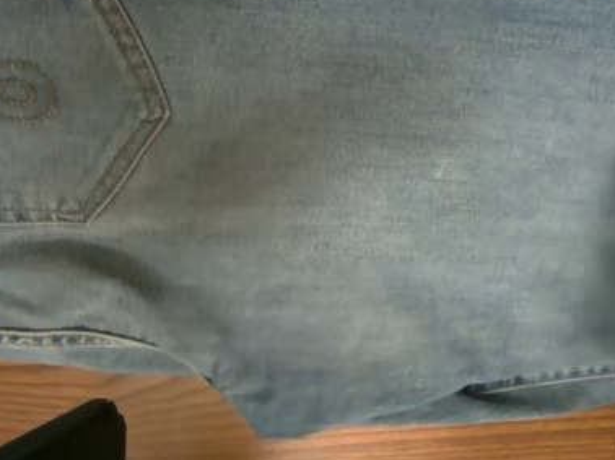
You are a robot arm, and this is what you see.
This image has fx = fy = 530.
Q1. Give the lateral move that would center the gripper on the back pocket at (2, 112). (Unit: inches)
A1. 6.2 in left.

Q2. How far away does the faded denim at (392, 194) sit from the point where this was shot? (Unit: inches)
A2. Roughly 10.2 in.

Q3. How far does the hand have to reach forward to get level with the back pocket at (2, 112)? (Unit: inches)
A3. Roughly 6.0 in.

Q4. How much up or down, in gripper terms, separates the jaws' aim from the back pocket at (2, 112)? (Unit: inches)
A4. 1.0 in up.

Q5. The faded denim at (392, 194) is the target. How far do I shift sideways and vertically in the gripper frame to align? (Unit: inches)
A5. 0.3 in right and 0.8 in down.

